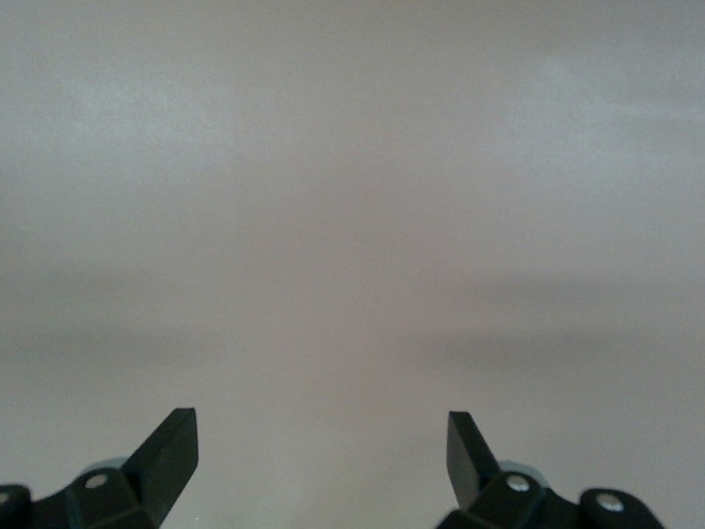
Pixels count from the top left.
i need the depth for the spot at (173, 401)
It's roughly 0.55 m from the lens.
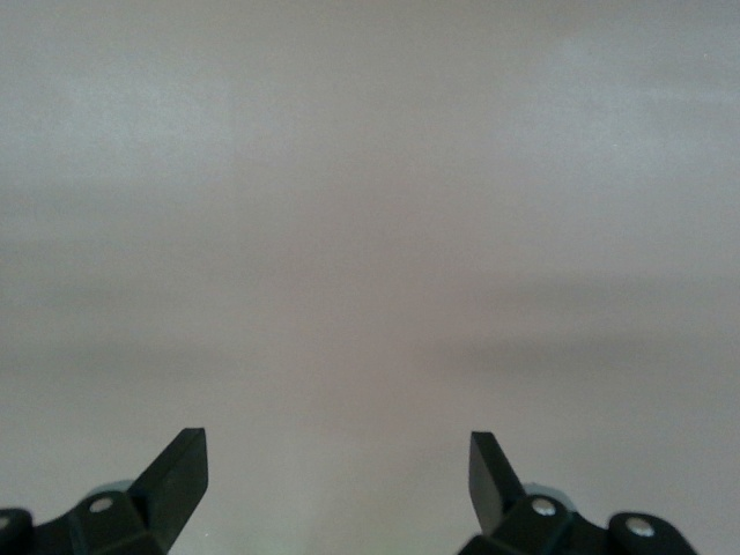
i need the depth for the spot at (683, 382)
It's roughly 0.54 m from the lens.
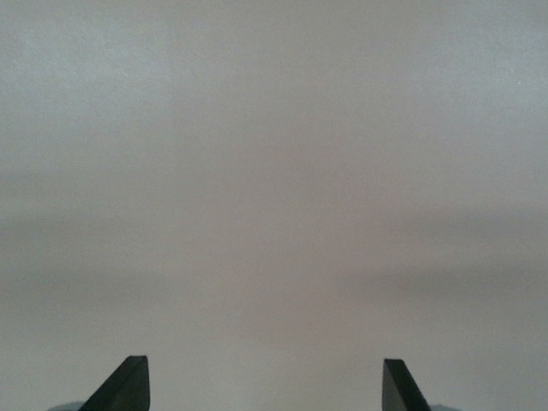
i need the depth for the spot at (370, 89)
It's roughly 0.48 m from the lens.
